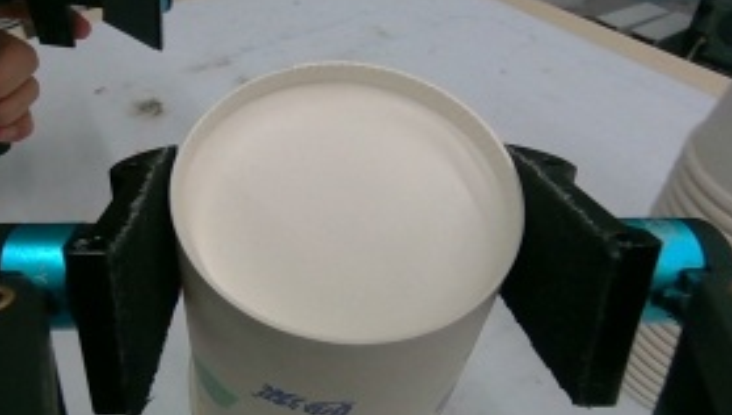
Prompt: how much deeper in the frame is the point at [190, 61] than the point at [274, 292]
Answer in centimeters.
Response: 36.4cm

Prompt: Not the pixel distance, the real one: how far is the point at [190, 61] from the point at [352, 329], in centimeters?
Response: 41.4cm

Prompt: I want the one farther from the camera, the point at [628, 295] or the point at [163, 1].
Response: The point at [163, 1]

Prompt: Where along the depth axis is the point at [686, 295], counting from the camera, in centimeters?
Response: 8.5cm

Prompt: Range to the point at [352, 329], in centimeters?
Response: 8.2cm

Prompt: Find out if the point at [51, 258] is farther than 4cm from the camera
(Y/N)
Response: Y

